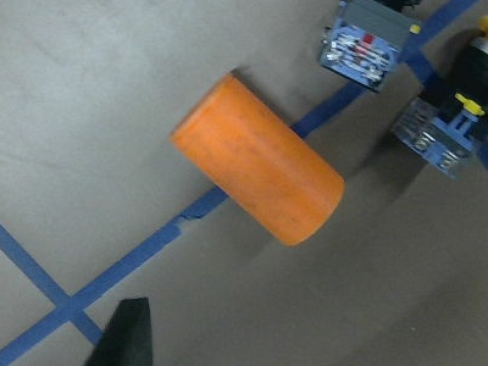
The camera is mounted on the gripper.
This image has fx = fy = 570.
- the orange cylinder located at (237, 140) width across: 4.3 cm.
